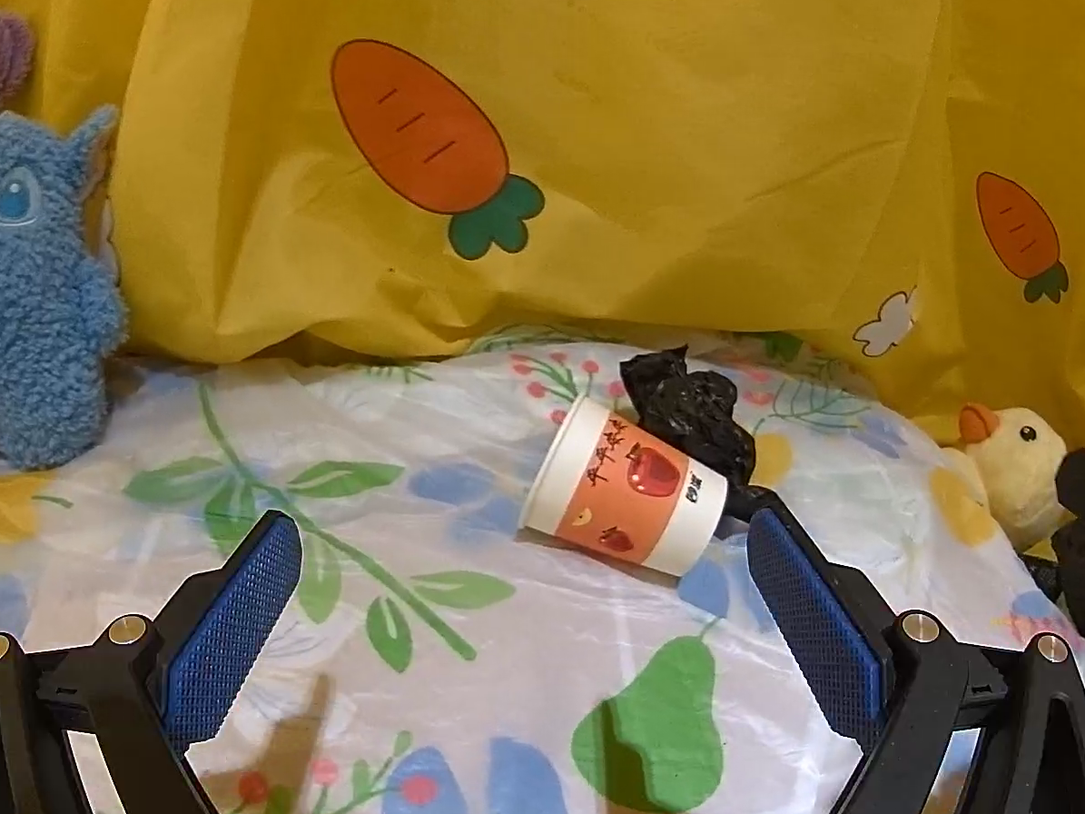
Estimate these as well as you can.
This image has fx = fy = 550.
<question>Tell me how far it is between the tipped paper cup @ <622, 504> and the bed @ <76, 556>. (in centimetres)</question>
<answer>~24.6 centimetres</answer>
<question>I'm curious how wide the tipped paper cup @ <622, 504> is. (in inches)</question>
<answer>~2.3 inches</answer>
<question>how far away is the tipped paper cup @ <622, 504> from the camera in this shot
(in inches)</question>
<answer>~8.8 inches</answer>
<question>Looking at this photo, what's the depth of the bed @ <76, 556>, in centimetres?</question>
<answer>~17.4 centimetres</answer>
